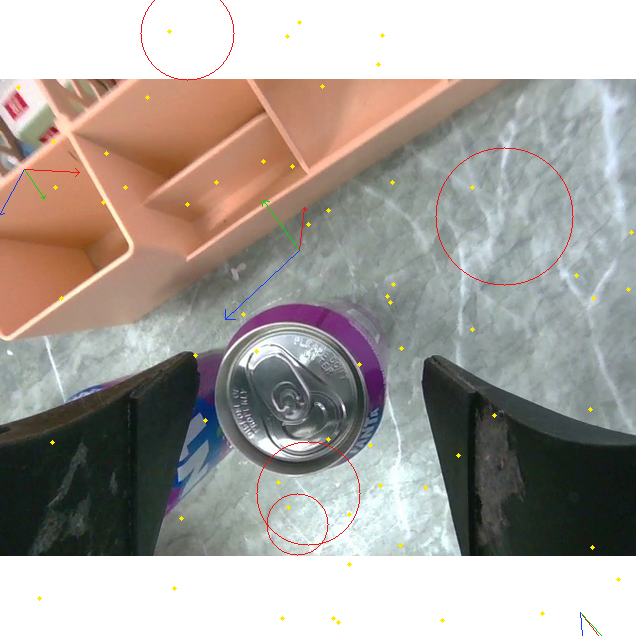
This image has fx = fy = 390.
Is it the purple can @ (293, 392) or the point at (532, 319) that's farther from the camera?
The point at (532, 319)
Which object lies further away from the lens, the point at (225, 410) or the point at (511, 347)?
The point at (511, 347)
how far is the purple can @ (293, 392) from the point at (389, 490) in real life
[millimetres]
Roughly 149 millimetres
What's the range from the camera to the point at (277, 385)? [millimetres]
Roughly 135 millimetres
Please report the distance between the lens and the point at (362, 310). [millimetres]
Roughly 226 millimetres
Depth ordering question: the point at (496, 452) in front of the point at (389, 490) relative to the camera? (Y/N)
Y
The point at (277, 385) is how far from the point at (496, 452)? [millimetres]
Roughly 75 millimetres
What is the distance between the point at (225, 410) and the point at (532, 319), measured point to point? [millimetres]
Roughly 180 millimetres
